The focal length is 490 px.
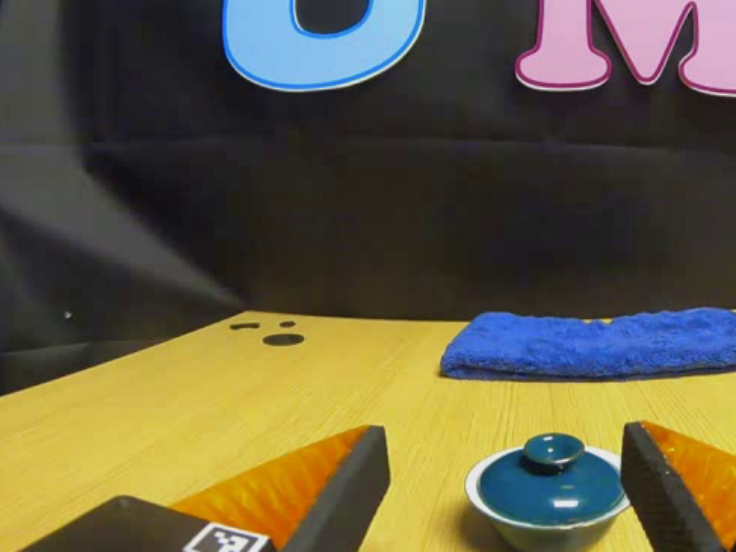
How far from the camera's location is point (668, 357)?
0.394 metres

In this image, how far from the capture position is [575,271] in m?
0.584

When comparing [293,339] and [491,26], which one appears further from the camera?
[293,339]

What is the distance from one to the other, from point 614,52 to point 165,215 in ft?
2.288

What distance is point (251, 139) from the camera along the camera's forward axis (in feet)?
2.064

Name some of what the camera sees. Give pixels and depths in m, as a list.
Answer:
- tabletop [384,400]: 0.426 m

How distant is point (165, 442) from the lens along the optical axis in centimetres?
32.6

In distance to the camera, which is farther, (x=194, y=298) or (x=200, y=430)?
(x=194, y=298)

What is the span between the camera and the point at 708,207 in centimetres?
50.3

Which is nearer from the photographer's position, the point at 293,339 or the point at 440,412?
the point at 440,412

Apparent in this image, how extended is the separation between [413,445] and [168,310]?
56.6cm

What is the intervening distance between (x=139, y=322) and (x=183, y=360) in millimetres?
282

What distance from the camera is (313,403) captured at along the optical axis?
42.1 centimetres

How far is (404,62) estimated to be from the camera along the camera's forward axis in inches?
21.30

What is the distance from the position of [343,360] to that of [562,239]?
1.059 feet

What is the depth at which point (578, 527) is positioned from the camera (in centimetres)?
15.3

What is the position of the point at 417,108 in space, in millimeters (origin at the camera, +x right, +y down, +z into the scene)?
(55, -235, 558)

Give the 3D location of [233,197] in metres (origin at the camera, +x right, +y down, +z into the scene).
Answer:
(-0.199, -0.120, 0.669)
